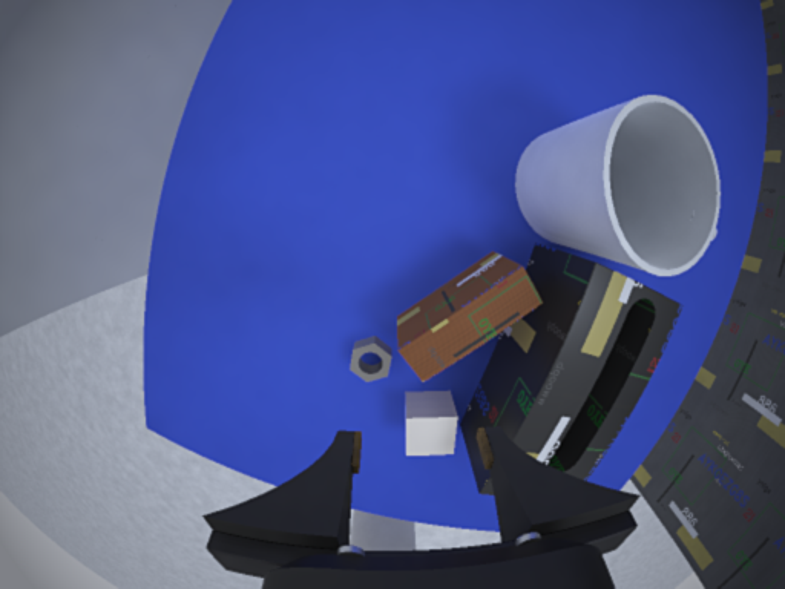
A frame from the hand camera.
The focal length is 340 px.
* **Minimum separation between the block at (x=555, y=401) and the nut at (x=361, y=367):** 69 millimeters
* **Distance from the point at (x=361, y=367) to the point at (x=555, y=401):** 125 millimeters
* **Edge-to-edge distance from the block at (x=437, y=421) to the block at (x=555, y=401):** 10 millimeters
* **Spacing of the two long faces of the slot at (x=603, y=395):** 23 millimeters
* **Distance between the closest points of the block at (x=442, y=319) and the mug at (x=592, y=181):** 31 millimeters
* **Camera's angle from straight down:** 15°
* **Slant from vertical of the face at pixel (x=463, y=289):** 0°
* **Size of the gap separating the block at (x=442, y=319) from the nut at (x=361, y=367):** 16 millimeters
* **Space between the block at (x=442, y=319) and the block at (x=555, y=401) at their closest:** 9 millimeters
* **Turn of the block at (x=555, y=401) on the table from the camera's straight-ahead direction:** 17°
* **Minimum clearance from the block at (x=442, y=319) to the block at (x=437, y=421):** 39 millimeters
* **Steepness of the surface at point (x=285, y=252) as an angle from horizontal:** 0°
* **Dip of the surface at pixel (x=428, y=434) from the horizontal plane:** 0°
